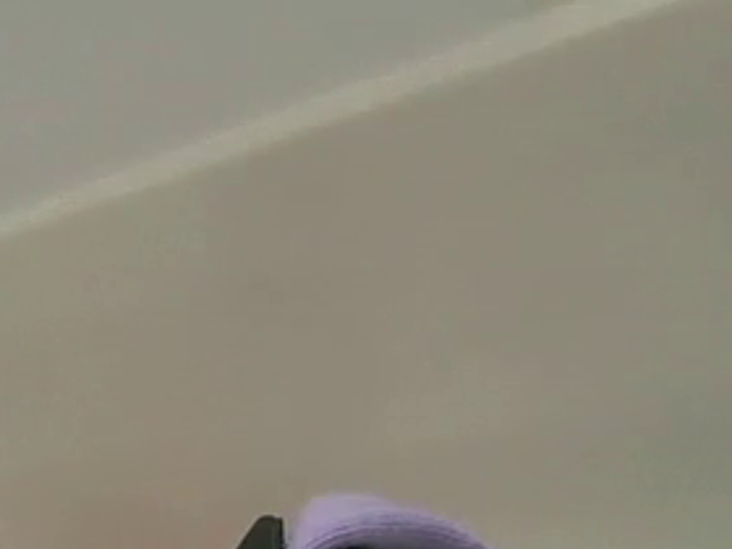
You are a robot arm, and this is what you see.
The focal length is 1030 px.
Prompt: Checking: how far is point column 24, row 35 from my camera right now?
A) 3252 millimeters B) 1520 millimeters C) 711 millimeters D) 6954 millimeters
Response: C)

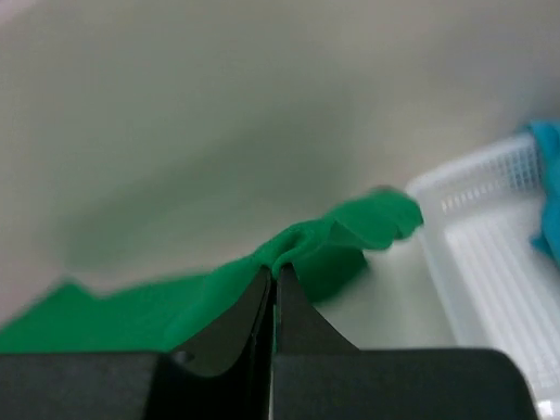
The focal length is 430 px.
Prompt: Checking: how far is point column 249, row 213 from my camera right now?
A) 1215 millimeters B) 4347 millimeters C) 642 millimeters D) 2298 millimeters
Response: C)

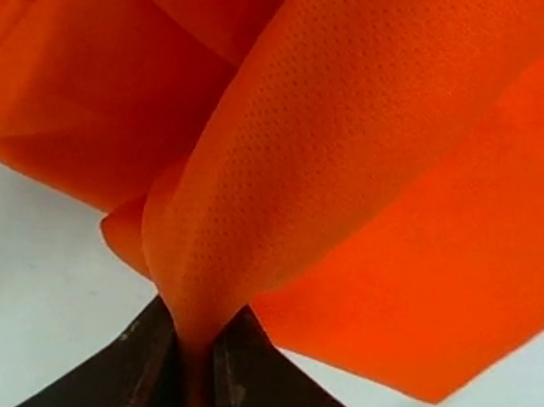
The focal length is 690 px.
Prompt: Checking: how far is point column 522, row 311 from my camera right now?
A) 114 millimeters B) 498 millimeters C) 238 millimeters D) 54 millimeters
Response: C)

